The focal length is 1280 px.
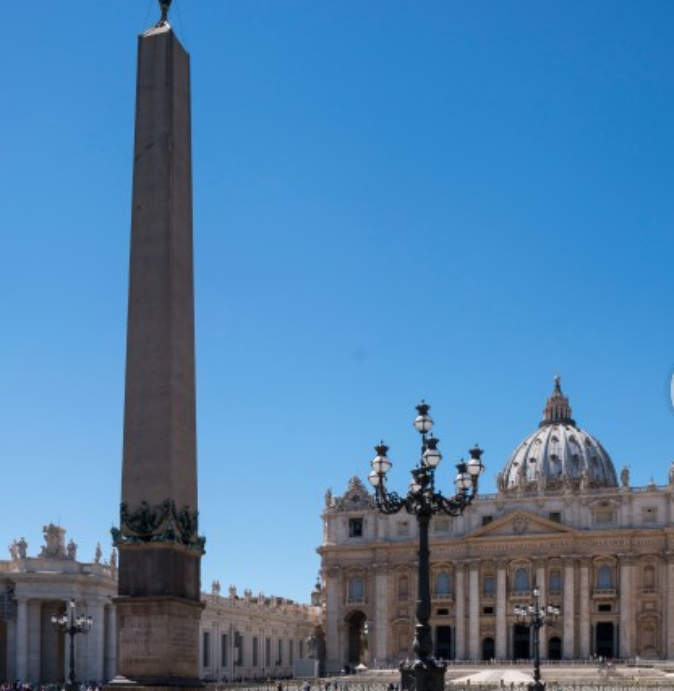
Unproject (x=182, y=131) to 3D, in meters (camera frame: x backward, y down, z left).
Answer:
(-30.43, -5.00, 3.61)

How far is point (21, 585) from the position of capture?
74.3 metres

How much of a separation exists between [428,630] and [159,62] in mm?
15990

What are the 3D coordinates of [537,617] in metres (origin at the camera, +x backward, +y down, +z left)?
(-49.01, 10.52, -7.73)

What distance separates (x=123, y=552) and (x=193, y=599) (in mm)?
2631

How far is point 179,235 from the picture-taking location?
29.8 meters

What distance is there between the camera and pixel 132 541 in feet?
95.7

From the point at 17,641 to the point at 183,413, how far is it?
4927cm

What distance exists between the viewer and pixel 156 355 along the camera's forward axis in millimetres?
29064

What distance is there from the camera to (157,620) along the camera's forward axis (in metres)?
29.4

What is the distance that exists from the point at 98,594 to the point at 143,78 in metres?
53.8

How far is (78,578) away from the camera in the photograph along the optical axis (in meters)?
76.1

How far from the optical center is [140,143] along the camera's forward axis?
3008 centimetres

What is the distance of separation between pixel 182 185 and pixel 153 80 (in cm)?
249

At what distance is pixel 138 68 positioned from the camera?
30.5 metres

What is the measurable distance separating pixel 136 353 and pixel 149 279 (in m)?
1.71

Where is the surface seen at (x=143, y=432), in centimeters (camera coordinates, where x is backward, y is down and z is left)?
(-2909, 198, 436)

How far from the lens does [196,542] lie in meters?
30.3
